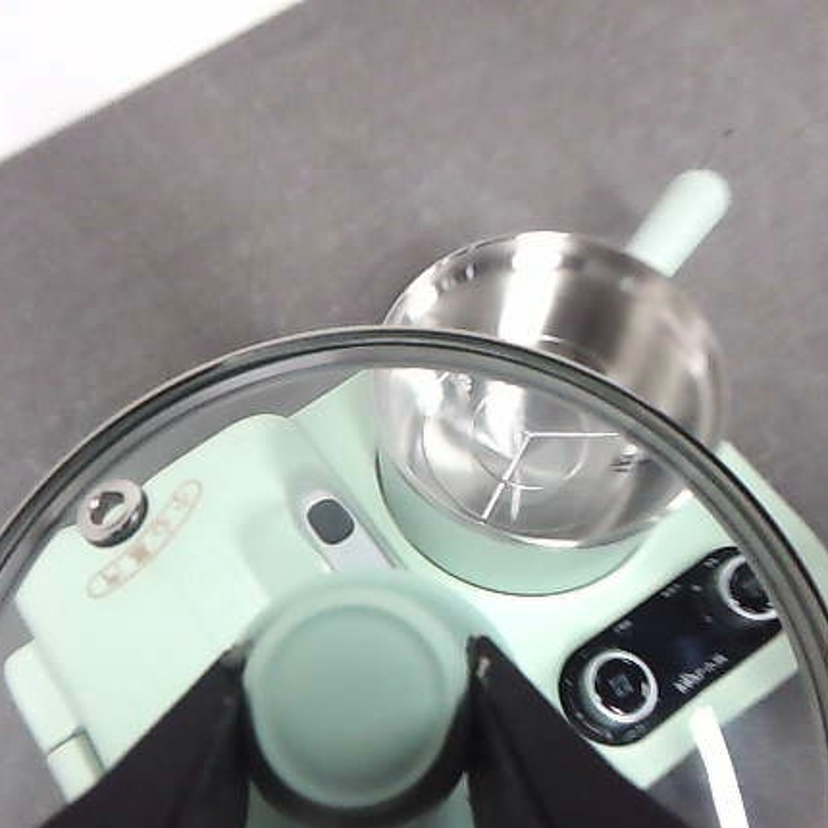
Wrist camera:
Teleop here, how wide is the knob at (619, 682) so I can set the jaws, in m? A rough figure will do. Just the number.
0.03
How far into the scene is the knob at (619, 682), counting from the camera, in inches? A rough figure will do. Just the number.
16
